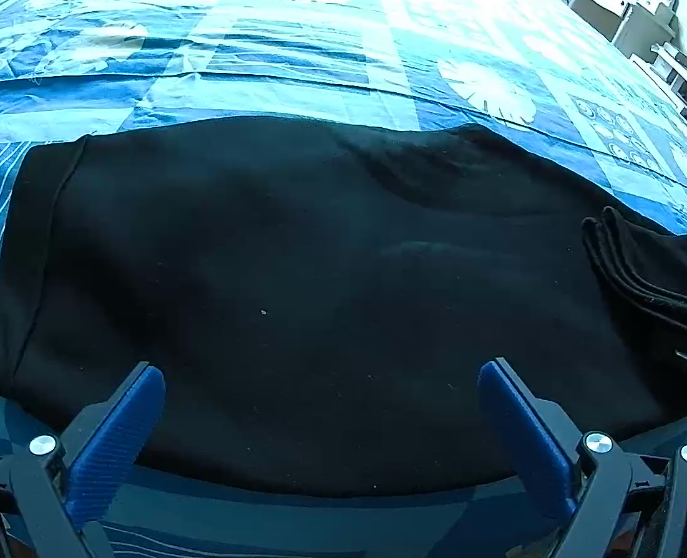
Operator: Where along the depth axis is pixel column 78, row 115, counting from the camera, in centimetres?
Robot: 22.3 centimetres
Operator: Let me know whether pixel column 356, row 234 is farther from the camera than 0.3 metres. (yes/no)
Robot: no
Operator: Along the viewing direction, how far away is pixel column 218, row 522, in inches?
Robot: 5.5 inches
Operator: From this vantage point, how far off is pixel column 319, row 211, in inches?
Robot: 7.1 inches
